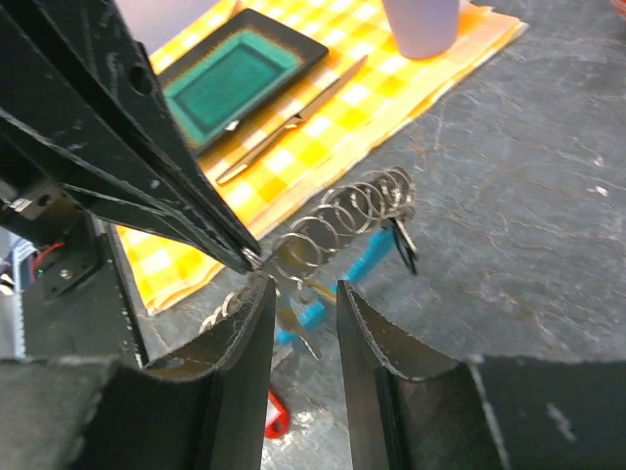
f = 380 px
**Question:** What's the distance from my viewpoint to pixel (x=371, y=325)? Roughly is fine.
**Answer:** It's roughly 10 cm from the lens.

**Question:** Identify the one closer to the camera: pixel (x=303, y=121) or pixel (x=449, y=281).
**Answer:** Pixel (x=449, y=281) is closer.

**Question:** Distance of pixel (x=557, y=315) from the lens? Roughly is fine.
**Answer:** It's 23 cm away.

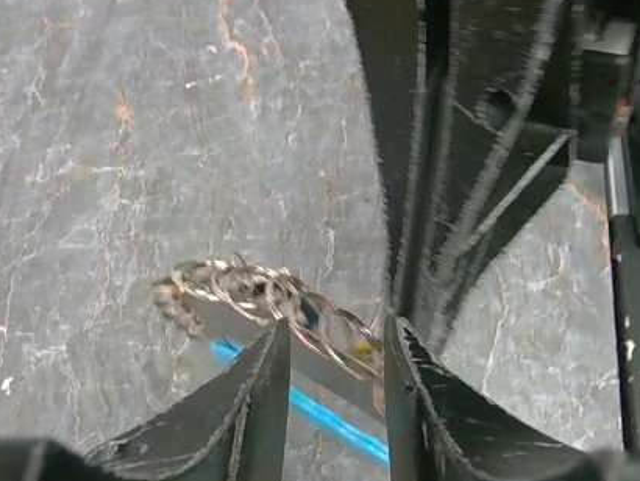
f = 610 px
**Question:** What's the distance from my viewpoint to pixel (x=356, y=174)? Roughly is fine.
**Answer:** It's roughly 44 cm from the lens.

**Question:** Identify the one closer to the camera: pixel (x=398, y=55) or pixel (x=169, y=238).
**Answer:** Pixel (x=398, y=55) is closer.

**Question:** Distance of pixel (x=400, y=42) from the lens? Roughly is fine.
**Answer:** It's 13 cm away.

